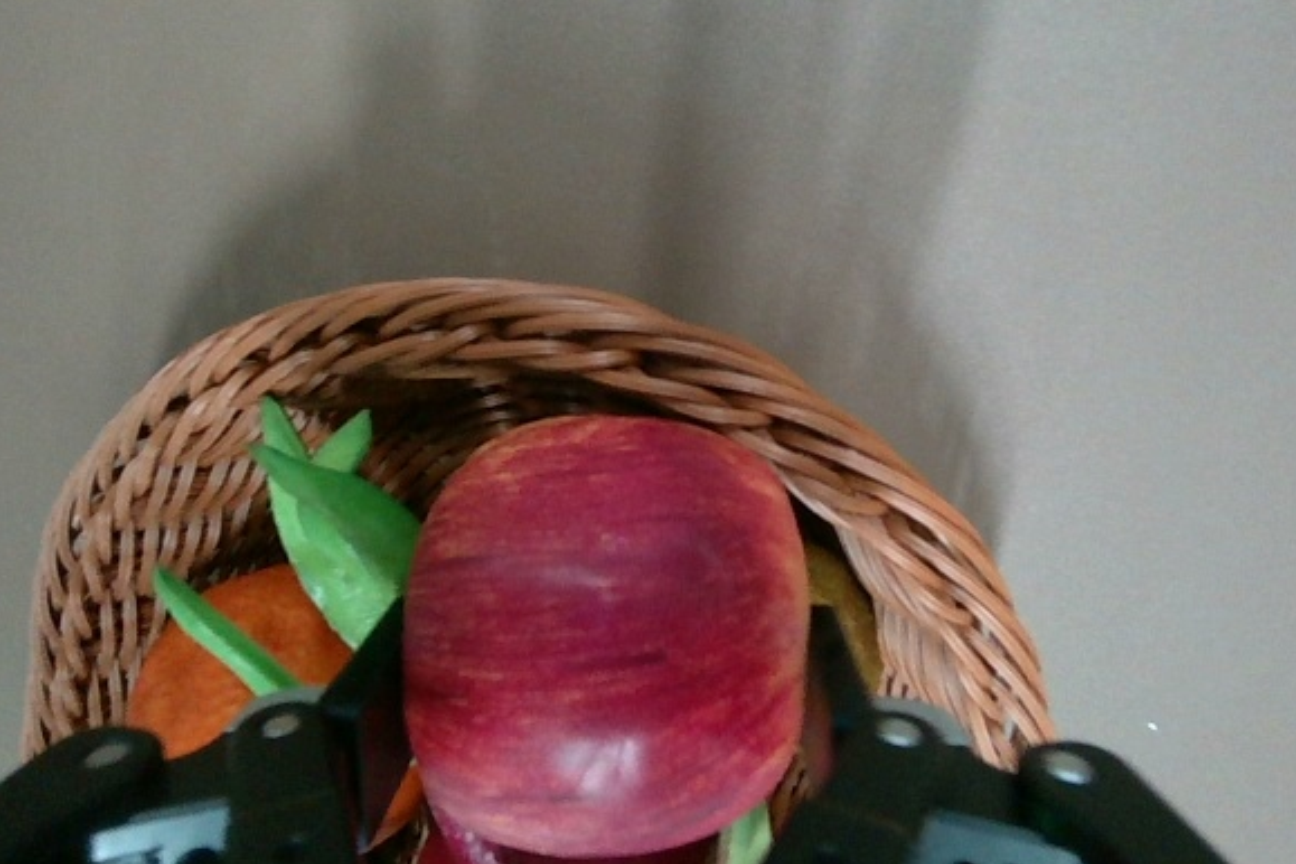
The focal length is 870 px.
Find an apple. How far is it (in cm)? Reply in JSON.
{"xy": [607, 668], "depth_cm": 12.1}
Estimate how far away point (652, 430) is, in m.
0.145
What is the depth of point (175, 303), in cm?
24.0
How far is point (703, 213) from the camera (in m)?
0.216
